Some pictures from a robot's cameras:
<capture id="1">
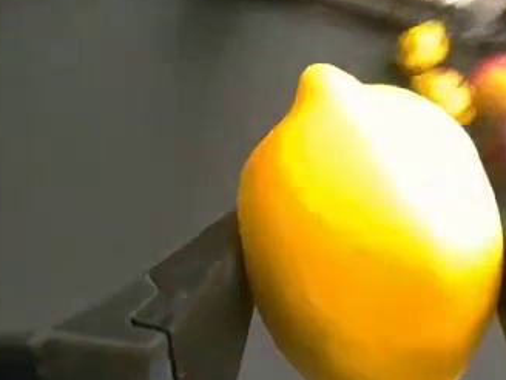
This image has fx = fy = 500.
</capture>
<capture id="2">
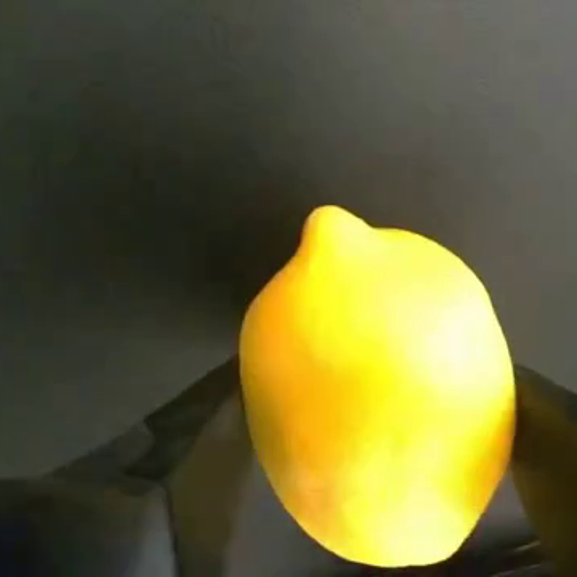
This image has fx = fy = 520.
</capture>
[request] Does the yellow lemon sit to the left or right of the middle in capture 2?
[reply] right
